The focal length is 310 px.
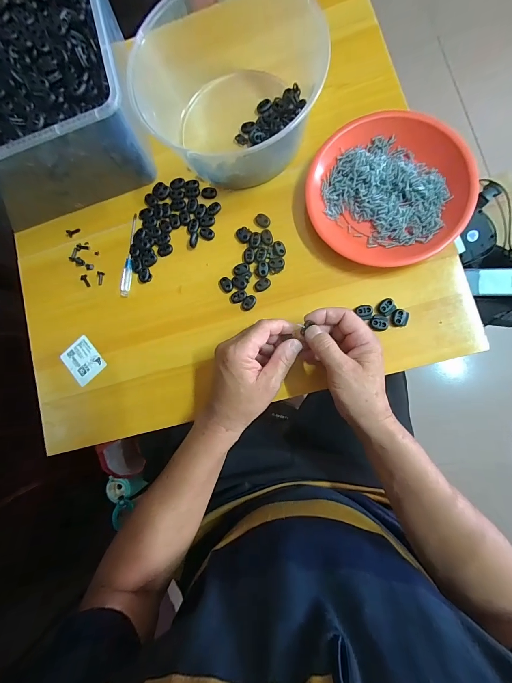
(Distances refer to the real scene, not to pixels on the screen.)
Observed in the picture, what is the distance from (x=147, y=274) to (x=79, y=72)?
237 millimetres

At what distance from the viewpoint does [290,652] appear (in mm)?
208

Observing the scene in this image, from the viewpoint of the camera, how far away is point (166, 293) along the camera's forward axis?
0.44 metres

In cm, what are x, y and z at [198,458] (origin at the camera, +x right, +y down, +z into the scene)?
(-6.2, 12.5, 33.0)

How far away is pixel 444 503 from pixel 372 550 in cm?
8.5

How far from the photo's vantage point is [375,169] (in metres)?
0.38

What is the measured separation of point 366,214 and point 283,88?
223mm

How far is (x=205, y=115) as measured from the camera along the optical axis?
45.3 cm

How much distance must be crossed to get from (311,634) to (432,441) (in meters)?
0.85

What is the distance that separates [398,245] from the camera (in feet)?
1.28

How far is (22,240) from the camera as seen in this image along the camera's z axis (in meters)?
0.48

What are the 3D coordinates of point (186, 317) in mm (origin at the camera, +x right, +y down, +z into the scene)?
(-96, -34, 428)

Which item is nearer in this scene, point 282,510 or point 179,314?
point 282,510

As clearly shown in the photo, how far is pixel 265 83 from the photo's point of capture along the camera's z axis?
44.1 centimetres

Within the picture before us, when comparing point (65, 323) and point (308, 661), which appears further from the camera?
point (65, 323)

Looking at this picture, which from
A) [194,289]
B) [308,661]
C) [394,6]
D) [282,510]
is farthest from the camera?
[394,6]

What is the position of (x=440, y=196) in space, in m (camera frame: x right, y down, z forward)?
(0.229, -0.180, 0.382)

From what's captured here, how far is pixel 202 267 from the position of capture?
428 mm

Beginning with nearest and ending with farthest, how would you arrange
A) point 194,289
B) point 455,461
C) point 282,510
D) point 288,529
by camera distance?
1. point 288,529
2. point 282,510
3. point 194,289
4. point 455,461

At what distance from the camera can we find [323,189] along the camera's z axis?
39.9 cm

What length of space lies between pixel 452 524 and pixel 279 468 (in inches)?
8.97

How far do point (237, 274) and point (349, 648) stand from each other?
37.2cm

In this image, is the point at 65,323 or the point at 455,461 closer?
the point at 65,323
